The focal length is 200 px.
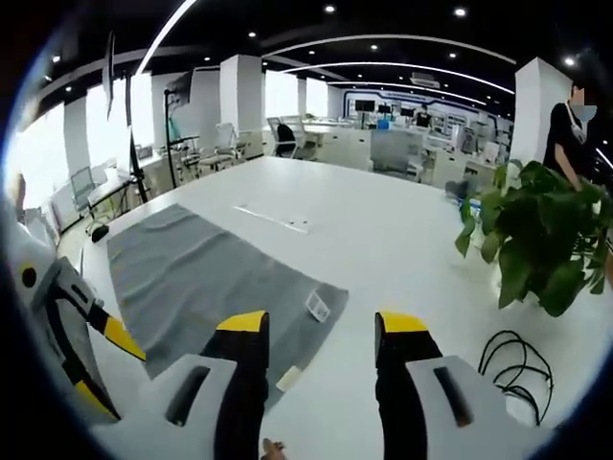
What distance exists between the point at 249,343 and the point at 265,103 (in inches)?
231.31

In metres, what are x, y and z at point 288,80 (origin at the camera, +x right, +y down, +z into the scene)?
(-0.877, -4.454, 5.125)

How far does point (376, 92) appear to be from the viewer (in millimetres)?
5665

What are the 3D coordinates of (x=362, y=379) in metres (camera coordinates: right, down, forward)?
(0.059, 0.201, 0.200)

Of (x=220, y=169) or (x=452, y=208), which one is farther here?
(x=220, y=169)

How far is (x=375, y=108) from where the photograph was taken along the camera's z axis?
5.017 m

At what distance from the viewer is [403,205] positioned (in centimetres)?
63.8

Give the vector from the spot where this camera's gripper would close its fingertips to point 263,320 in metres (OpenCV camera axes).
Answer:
(-0.039, -0.004, -0.032)

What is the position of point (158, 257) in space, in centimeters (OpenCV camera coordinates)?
(-38.6, 8.3, 37.8)

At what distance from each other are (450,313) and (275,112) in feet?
19.720

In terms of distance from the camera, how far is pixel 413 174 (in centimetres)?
206.1

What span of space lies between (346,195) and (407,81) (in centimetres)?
687.1

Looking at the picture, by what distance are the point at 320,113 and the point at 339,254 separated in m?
6.857

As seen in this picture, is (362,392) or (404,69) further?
(404,69)

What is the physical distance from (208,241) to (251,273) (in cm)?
16.7

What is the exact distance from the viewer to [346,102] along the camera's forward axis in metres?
6.237

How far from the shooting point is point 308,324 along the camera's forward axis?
277 mm

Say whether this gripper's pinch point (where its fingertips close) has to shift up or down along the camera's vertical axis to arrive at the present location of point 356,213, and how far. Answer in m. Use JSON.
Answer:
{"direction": "up", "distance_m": 0.085}

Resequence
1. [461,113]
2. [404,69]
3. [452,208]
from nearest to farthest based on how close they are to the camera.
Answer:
1. [452,208]
2. [404,69]
3. [461,113]

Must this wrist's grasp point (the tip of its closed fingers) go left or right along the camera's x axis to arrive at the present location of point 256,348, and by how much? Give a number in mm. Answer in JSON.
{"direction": "left", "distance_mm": 36}

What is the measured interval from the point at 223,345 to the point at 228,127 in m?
3.756

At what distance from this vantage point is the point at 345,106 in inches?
248.57

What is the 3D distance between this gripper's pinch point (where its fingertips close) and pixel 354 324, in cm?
18.5

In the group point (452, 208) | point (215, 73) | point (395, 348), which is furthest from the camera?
point (215, 73)

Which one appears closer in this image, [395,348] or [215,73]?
[395,348]

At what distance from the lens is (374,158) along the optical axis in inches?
85.05

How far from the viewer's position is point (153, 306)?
261mm
